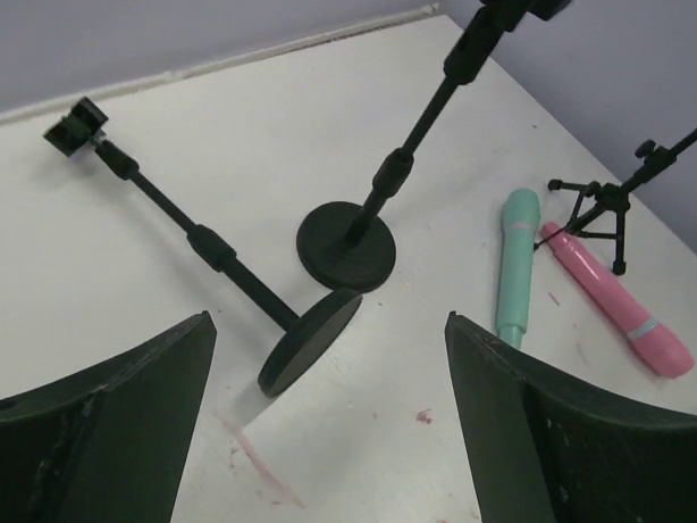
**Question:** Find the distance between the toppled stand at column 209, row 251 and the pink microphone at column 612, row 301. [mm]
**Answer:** 482

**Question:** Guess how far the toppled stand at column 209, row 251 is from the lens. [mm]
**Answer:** 364

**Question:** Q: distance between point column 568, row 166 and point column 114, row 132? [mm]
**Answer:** 642

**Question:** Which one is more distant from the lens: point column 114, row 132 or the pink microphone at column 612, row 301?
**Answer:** pink microphone at column 612, row 301

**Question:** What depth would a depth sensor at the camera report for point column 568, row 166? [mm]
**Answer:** 705

